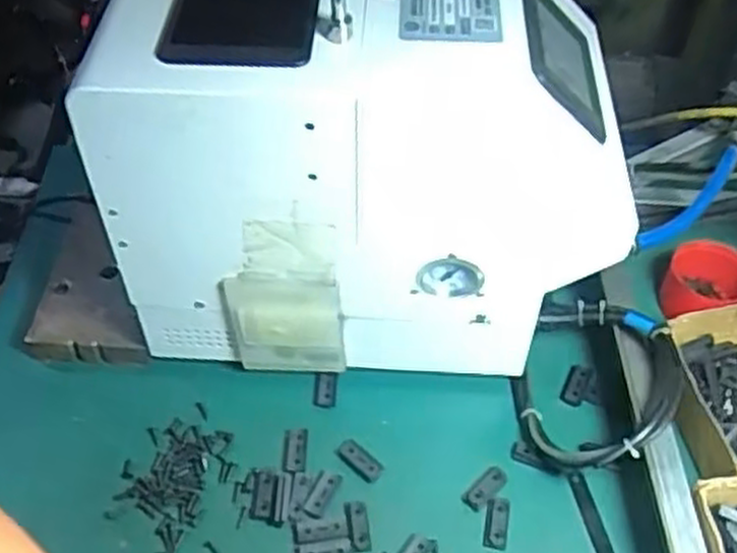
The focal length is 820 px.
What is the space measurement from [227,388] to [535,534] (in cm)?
26.3

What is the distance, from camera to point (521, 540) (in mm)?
586

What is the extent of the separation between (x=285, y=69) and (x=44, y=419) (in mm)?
364

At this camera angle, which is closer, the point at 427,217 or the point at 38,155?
the point at 427,217

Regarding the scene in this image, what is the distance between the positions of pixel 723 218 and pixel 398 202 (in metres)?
0.398

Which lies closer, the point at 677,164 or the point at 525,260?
the point at 525,260

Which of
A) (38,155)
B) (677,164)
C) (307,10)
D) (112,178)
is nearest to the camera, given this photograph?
(112,178)

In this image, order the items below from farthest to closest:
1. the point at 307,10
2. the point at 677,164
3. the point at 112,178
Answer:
the point at 677,164 → the point at 307,10 → the point at 112,178

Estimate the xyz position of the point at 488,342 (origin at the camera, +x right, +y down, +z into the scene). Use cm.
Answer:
(9.0, 4.9, 62.5)

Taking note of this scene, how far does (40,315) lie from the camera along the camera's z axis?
0.680 metres

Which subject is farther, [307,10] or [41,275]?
[41,275]

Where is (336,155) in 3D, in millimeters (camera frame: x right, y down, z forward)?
(-19, -73, 488)

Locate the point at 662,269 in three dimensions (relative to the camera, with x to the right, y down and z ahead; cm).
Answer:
(26.4, -0.6, 74.8)

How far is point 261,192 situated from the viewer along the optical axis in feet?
1.676

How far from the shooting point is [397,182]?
50.6 cm

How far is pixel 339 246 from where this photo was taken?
1.797 feet

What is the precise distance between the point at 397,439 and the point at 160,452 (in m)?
0.183

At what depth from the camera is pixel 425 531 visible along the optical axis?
1.916 ft

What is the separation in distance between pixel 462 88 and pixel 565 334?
11.44 inches

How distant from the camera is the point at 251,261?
1.851 feet

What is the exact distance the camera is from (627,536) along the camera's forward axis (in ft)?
1.884

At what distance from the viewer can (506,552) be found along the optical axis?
58.1cm

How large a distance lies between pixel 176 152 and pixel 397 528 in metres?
0.302
